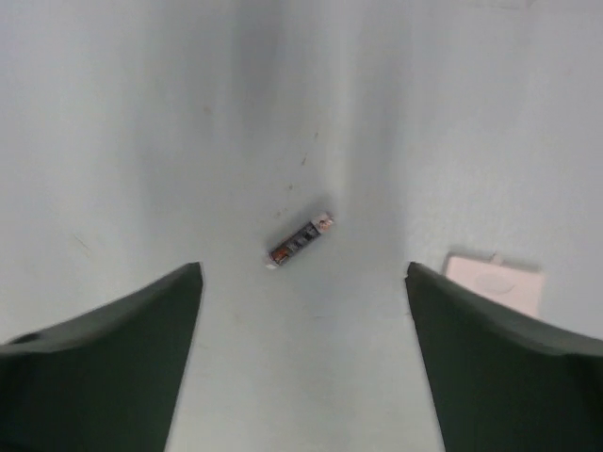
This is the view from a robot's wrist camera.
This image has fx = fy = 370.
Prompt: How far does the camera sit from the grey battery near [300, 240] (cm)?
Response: It's about 19.6cm away.

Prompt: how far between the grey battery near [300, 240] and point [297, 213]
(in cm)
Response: Close to 1.5cm.

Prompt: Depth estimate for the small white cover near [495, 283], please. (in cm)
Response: About 19.1cm from the camera.

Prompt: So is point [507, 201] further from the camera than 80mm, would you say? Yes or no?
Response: yes

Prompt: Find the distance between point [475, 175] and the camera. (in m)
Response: It's roughly 0.184m from the lens.

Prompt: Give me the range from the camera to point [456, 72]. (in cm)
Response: It's roughly 17.7cm from the lens.

